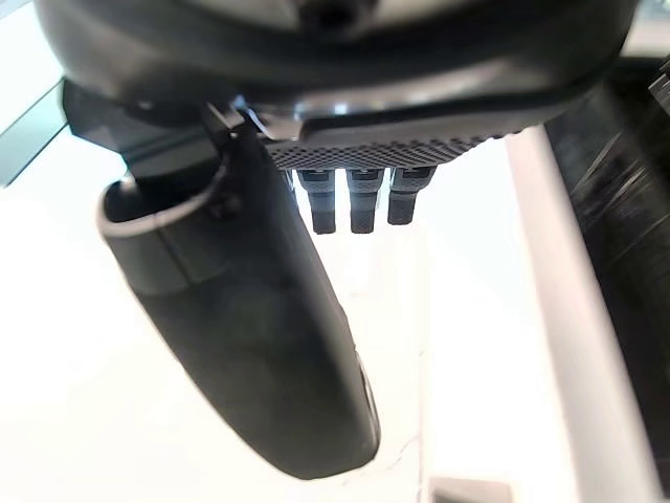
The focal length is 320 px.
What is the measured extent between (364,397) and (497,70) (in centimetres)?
7.8

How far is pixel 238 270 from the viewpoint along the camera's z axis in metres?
0.053

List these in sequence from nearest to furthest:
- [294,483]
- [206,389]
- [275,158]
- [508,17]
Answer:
[508,17] → [206,389] → [275,158] → [294,483]

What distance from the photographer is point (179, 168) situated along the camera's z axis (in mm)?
50

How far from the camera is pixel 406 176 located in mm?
137

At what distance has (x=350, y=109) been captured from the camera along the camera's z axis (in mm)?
52

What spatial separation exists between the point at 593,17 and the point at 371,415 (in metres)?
0.095

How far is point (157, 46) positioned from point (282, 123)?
0.020 metres

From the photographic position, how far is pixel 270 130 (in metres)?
0.056

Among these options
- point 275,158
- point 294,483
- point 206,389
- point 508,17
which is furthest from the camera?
point 294,483

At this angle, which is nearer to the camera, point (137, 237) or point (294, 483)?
point (137, 237)

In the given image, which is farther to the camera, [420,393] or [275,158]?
[420,393]

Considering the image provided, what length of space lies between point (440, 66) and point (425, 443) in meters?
0.677

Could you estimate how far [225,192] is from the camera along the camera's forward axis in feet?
0.165

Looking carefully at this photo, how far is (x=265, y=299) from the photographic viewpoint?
0.056 metres

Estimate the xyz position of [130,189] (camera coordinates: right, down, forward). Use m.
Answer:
(-0.033, -0.011, 0.050)

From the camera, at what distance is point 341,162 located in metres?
0.092

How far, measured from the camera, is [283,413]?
6.6 centimetres

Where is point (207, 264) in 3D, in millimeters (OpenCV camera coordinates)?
(-21, 1, 51)

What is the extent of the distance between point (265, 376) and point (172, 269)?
27 mm

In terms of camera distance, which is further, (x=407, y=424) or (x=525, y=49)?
(x=407, y=424)

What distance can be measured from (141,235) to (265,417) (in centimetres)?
4.3

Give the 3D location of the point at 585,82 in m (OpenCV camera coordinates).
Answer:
(0.038, -0.027, 0.048)
